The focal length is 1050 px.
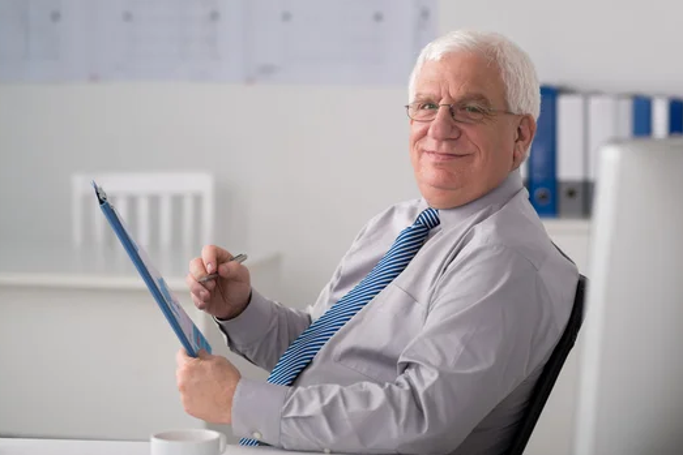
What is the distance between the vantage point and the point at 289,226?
157 inches

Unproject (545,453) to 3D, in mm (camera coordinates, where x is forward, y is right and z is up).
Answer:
(3274, 633, -702)

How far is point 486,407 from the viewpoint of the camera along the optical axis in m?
1.40

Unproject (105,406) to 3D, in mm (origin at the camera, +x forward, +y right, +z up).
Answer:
(2818, -633, -479)

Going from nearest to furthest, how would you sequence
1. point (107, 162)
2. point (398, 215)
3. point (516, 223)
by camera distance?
point (516, 223) < point (398, 215) < point (107, 162)

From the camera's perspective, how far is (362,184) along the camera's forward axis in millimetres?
3919

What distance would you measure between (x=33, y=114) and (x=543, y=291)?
3044 mm

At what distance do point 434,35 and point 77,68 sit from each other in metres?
1.36

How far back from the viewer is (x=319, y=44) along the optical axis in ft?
12.9

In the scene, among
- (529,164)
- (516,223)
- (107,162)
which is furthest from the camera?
(107,162)

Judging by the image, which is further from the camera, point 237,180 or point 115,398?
point 237,180

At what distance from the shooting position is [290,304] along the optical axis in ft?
13.1

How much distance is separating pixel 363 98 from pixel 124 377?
1.57 m

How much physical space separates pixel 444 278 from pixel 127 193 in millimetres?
2478

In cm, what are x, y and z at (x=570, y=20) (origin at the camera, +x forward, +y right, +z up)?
(375, 81, 74)

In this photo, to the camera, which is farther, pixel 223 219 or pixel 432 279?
pixel 223 219

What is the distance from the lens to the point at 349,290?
1856 mm

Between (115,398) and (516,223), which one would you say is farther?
(115,398)

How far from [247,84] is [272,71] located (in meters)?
0.11

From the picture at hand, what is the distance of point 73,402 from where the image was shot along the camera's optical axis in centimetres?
284

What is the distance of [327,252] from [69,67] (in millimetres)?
1219

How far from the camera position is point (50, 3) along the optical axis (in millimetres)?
4027

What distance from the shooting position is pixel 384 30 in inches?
153
